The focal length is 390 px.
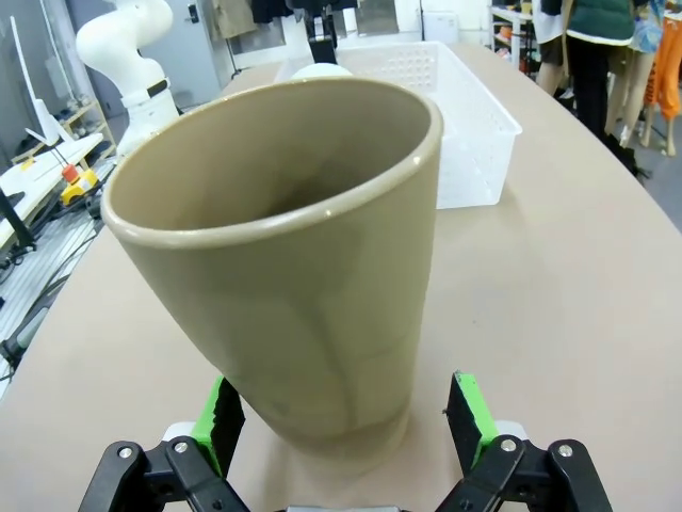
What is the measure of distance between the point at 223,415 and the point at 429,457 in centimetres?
11.3

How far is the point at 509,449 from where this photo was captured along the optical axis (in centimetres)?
8.8

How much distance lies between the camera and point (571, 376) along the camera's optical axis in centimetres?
19.1

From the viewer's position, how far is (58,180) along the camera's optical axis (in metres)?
0.823

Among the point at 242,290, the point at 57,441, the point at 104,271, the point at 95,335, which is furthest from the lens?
the point at 104,271

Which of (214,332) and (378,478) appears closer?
(214,332)

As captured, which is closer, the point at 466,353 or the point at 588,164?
the point at 466,353

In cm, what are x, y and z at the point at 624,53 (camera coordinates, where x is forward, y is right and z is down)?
(132.2, 140.3, -107.5)

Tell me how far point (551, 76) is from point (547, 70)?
1.60 inches

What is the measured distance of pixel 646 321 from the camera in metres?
0.203

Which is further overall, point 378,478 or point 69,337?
point 69,337

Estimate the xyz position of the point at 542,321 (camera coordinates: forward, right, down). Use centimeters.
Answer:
(22.2, 12.7, 3.2)

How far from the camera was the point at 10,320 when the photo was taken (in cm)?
51.8

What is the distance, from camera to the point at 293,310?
0.077 m

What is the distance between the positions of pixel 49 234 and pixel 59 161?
0.281 meters

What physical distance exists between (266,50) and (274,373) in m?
4.144

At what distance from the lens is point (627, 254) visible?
0.248 m

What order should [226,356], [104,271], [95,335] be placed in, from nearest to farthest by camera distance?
[226,356], [95,335], [104,271]

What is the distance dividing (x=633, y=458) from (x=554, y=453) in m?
0.130

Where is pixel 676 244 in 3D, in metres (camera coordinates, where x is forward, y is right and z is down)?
(0.243, 0.288, -0.023)

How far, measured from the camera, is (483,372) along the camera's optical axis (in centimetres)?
20.5

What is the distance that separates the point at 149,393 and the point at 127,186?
0.184 m

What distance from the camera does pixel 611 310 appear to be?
215 millimetres
